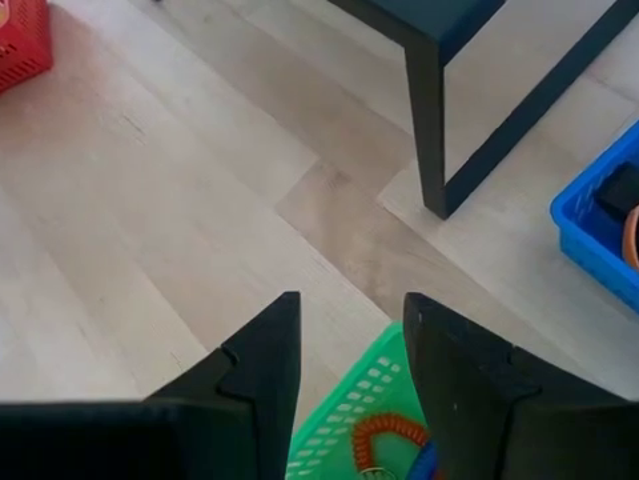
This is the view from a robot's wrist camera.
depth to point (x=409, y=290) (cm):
24.9
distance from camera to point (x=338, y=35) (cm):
31.5
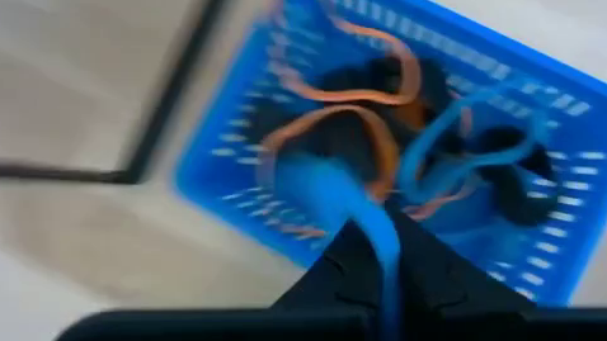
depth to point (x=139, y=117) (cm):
23.4
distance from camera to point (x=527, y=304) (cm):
5.8
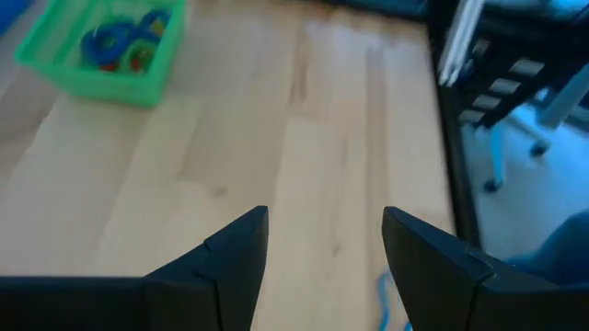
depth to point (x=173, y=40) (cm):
31.7
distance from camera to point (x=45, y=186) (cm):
26.2
